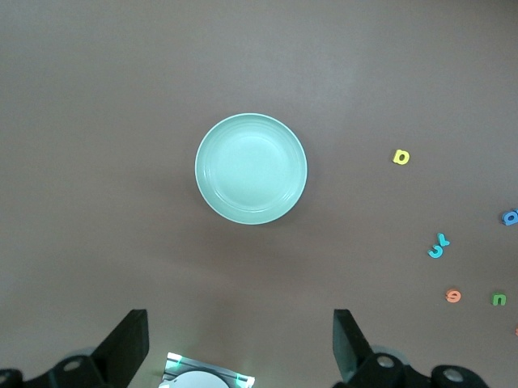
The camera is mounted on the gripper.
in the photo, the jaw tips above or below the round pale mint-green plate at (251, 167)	below
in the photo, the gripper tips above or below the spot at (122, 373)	above
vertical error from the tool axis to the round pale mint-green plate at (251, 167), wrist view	up by 8.0 cm
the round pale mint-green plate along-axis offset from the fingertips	41.3 cm
